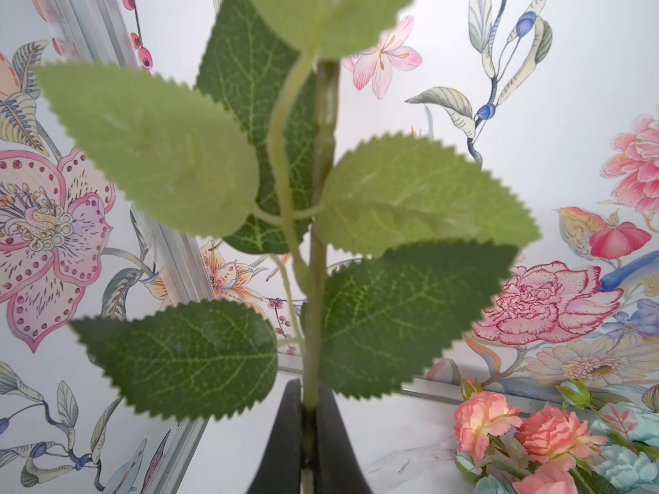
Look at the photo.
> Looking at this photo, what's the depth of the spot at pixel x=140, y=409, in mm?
60
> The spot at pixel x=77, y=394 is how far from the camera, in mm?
265
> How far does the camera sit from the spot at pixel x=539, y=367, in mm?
396
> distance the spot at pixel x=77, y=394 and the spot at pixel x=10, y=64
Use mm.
280
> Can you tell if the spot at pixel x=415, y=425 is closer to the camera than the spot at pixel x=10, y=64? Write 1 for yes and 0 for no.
0
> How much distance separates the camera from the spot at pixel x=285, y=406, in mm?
80
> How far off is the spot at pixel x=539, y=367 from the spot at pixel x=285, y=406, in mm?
443
